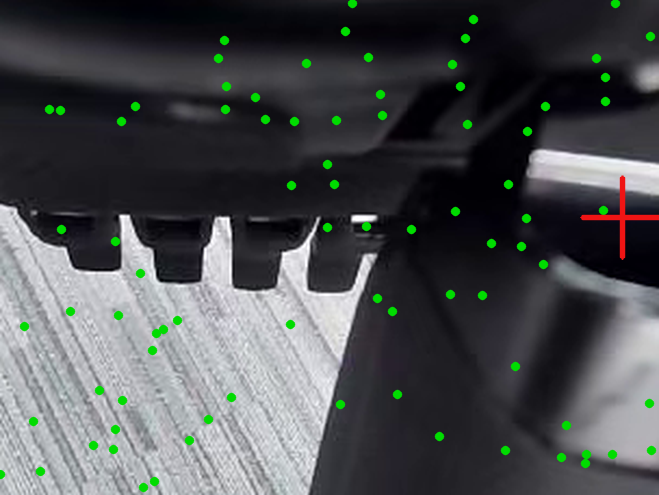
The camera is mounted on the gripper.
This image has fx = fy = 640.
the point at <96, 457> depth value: 54 centimeters.
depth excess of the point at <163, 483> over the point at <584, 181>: 50 centimeters.
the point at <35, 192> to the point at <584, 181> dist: 5 centimeters.
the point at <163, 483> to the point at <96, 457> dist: 7 centimeters.
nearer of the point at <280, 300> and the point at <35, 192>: The point at <35, 192>.
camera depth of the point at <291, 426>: 62 centimeters.
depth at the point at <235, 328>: 65 centimeters.
